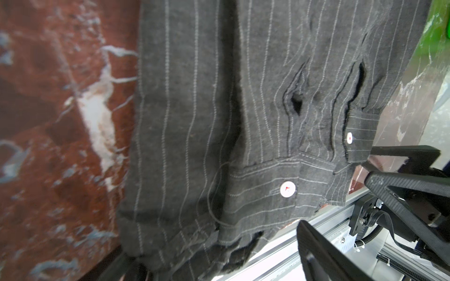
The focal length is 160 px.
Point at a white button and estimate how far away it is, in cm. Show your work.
Pixel: (288, 186)
Opposite edges: (281, 195), (293, 183)
Size in pixels = sqrt((293 - 281)^2 + (195 - 183)^2) = 17 px
Physical size: about 1.2 cm
Depth = focal length * physical size / size in pixels = 160 * 1.2 / 17 = 11.3 cm
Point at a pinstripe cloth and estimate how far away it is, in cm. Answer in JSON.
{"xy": [263, 78], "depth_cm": 8.1}
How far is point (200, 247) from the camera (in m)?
0.09
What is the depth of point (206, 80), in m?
0.07
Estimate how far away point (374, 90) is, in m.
0.15
